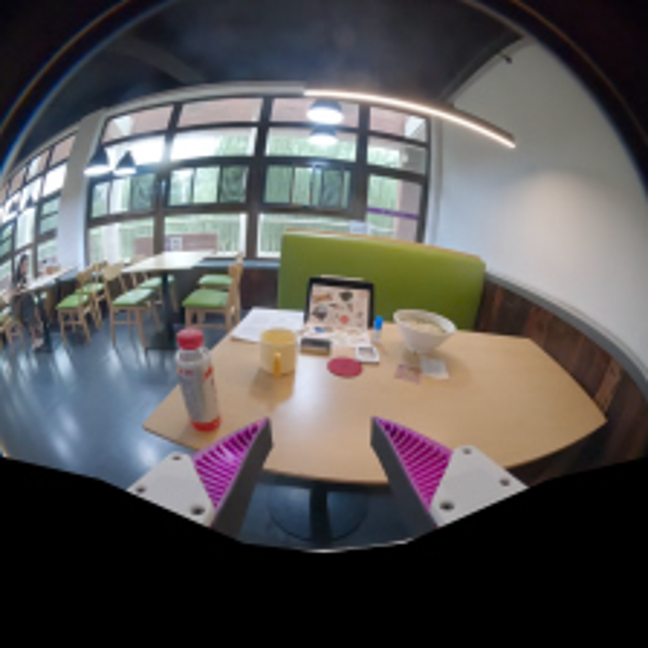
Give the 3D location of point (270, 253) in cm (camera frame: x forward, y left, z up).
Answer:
(311.6, 70.8, 89.2)

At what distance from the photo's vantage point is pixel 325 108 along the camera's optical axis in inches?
56.24

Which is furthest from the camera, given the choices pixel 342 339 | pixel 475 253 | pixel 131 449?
pixel 475 253

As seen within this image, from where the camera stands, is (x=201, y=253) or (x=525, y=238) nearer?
(x=525, y=238)

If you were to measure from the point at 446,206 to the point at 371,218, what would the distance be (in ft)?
3.321

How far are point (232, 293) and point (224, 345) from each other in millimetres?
1442

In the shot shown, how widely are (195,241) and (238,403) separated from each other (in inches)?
123.63

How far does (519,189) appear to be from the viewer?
3.319 feet

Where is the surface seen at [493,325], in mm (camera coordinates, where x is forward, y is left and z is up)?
(1266, -999, -17)

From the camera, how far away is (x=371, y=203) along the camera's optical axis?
2.879 m

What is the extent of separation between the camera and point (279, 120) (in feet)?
7.749

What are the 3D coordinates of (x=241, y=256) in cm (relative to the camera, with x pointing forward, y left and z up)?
(232.4, 82.3, 65.2)

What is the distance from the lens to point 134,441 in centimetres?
106.0

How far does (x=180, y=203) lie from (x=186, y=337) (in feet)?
10.604

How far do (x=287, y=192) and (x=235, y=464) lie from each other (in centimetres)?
321.2

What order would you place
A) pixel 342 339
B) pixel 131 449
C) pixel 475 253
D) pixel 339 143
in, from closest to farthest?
pixel 342 339 < pixel 131 449 < pixel 475 253 < pixel 339 143

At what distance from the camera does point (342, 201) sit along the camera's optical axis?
288.1cm

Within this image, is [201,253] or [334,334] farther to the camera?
[201,253]

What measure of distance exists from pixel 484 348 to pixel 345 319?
536 mm

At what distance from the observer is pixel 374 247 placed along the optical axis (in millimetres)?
1356

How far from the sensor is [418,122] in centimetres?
240.0

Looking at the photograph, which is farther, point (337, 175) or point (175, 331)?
point (337, 175)

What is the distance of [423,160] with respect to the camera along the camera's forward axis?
2.614 metres
